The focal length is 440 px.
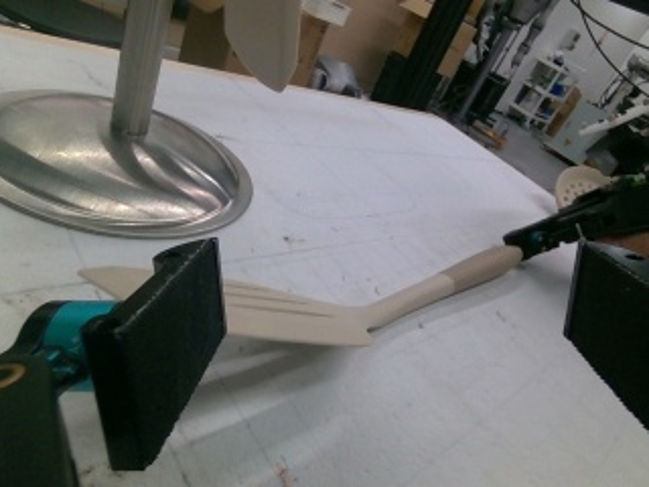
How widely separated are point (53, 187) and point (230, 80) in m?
0.27

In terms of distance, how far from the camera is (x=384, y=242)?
300 mm

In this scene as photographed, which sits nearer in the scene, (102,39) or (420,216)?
(420,216)

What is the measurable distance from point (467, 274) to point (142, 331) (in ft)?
0.83

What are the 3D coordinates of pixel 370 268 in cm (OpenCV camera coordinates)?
(2.8, 1.5, 26.6)

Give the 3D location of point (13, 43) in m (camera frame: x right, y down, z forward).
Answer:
(-0.217, -0.140, 0.321)

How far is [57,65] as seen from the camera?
32.0 cm

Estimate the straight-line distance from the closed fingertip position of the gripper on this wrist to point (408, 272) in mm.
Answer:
171

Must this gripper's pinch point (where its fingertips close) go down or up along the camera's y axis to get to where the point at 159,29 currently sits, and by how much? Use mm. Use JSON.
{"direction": "up", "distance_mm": 112}

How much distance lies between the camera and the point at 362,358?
20.3 centimetres

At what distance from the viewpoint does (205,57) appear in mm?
1799

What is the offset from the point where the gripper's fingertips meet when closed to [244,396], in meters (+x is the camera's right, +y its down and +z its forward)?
(-0.046, 0.049, 0.052)

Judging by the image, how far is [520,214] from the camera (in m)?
0.47

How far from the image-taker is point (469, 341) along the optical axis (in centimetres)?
24.5

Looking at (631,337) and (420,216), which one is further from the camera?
(420,216)

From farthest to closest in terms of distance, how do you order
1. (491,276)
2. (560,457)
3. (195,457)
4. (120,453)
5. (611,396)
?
1. (491,276)
2. (611,396)
3. (560,457)
4. (195,457)
5. (120,453)

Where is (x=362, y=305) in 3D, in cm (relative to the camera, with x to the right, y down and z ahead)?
(2.0, 3.3, 23.4)

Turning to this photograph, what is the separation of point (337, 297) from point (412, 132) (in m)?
0.39

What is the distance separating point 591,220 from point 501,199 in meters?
0.17

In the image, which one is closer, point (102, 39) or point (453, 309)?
point (453, 309)

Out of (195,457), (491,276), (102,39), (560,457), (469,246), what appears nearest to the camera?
(195,457)

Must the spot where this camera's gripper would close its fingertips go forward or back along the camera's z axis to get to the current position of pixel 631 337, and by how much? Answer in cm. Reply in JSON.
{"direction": "back", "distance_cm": 3.6}

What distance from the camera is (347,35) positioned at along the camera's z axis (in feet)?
9.92

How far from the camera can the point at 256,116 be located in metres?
0.39

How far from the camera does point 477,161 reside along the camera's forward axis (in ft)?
1.92

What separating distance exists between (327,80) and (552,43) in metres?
3.55

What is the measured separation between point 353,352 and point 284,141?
8.69 inches
